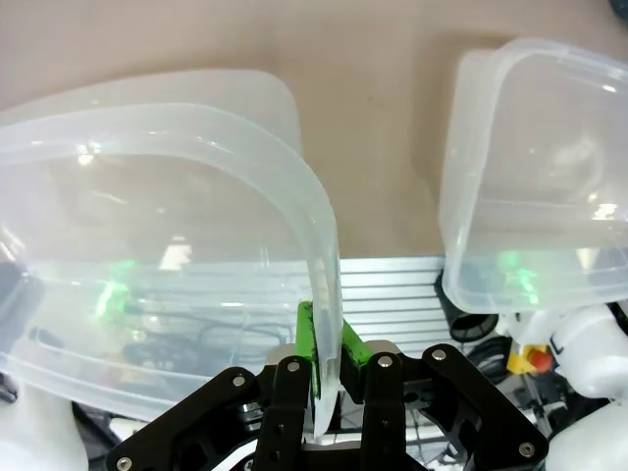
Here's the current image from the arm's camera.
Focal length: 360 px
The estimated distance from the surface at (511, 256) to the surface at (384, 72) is 23 centimeters.
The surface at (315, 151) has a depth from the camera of 29 centimeters.
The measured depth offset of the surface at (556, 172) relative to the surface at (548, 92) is 4 centimeters.
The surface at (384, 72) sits 25 centimeters from the camera.
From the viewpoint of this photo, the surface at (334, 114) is 27 centimeters away.
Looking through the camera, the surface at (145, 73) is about 24 centimeters away.
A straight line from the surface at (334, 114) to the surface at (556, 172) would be 23 centimeters long.
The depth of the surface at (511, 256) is 34 centimeters.
